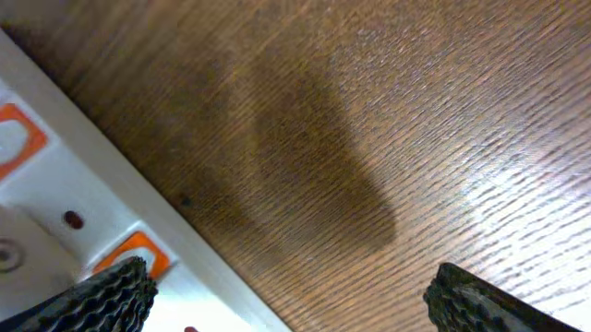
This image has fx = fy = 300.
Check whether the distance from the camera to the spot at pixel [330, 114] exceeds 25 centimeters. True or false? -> False.
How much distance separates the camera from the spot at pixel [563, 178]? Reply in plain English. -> The distance between the lens and the spot at pixel [563, 178] is 10.3 centimeters.
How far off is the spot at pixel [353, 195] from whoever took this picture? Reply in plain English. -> The camera is separated from the spot at pixel [353, 195] by 11.3 centimeters.
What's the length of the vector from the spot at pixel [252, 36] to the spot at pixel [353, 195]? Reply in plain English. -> The spot at pixel [353, 195] lies at a distance from the spot at pixel [252, 36] of about 6.7 centimeters.
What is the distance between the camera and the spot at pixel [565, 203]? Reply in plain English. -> The spot at pixel [565, 203] sits 10.5 centimeters from the camera.
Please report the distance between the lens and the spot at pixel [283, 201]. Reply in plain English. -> The z-distance from the camera to the spot at pixel [283, 201] is 11.7 centimeters.
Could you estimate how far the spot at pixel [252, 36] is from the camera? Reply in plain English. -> Seen from the camera, the spot at pixel [252, 36] lies at a depth of 10.2 centimeters.
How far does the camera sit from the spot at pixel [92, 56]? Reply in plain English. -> Measured from the camera, the spot at pixel [92, 56] is 10.9 centimeters away.
